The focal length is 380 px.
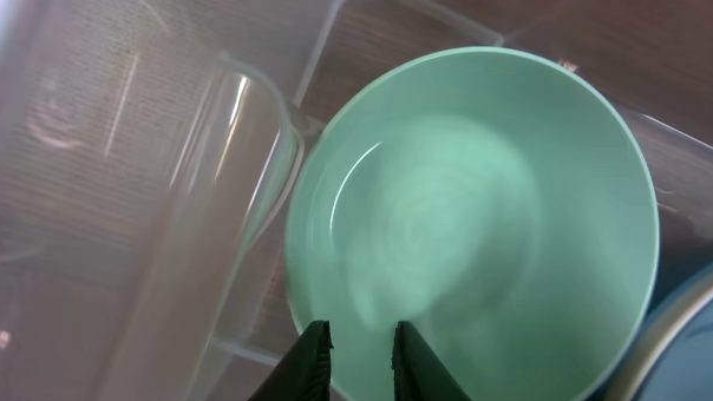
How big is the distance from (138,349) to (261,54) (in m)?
0.138

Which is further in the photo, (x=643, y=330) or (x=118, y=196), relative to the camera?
(x=118, y=196)

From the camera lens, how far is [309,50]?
16.8 centimetres

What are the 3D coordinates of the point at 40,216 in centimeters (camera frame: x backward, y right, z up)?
(-16.0, -13.0, -0.7)

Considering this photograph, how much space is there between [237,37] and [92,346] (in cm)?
14.6

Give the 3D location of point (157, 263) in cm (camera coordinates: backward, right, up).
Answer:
(-16.5, -8.5, -2.7)

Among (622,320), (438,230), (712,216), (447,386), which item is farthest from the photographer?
(712,216)

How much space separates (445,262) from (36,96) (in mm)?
178

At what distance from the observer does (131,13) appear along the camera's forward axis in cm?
16.0

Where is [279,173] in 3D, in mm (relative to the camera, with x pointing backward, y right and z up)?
(-169, -34, 12)

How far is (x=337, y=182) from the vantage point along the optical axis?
14.4cm

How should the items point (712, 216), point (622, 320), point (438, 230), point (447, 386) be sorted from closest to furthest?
point (447, 386) → point (622, 320) → point (438, 230) → point (712, 216)

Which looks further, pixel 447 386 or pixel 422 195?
pixel 422 195

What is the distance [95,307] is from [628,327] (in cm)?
20.2

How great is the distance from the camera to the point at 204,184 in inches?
6.53

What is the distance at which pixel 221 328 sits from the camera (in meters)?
0.169

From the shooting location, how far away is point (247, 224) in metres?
0.168

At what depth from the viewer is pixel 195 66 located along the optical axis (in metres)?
0.163

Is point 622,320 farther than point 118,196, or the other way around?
point 118,196

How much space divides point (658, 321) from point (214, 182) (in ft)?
0.568

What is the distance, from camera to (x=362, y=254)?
0.481 ft

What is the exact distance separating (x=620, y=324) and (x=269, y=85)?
0.158 meters

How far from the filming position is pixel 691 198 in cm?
19.0
